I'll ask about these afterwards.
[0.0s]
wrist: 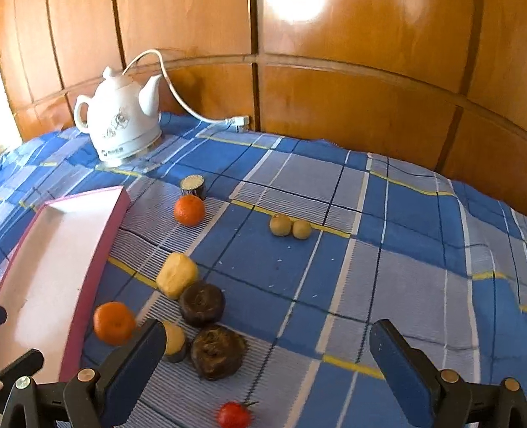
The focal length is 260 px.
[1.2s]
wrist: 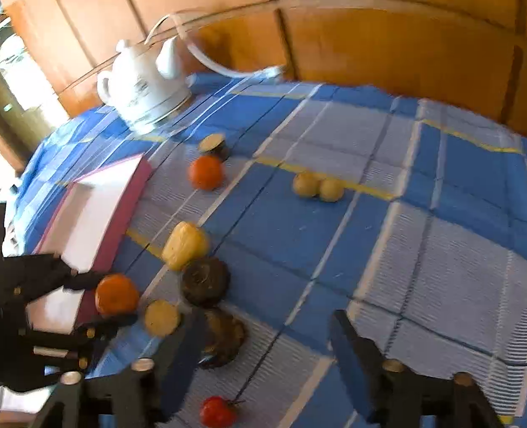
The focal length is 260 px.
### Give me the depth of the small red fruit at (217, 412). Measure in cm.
13.0 cm

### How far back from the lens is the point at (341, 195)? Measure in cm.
23.7 cm

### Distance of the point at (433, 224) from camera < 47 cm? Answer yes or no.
yes

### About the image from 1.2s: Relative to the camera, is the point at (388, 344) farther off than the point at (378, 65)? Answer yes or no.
no

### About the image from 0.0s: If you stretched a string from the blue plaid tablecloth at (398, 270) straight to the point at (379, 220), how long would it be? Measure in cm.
8.2 cm

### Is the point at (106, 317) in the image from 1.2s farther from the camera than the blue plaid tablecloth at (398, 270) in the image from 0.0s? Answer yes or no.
no

